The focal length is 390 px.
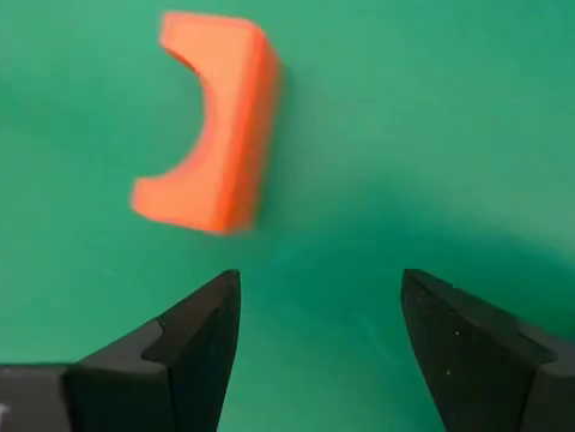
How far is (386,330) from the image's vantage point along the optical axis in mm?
137

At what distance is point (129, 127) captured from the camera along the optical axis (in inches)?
6.16

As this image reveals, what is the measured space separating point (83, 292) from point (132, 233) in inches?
1.41

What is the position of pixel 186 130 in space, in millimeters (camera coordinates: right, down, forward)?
(-40, -34, 151)

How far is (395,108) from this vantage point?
134 millimetres

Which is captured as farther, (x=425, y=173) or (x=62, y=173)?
(x=62, y=173)

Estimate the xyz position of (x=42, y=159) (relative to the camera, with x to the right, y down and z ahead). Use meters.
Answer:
(-0.107, -0.025, 0.166)

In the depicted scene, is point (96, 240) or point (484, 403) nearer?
point (484, 403)

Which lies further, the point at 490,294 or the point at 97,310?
the point at 97,310

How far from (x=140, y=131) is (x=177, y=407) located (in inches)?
4.83

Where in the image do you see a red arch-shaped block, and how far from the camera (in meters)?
[211,125], 0.118 meters

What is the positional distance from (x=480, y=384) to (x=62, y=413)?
67 mm

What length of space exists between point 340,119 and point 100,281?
119mm

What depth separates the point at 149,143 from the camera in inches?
6.10

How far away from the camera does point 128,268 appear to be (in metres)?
0.16

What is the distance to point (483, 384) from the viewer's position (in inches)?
2.70

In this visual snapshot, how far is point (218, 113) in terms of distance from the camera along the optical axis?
4.60 inches

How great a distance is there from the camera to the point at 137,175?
0.513 feet
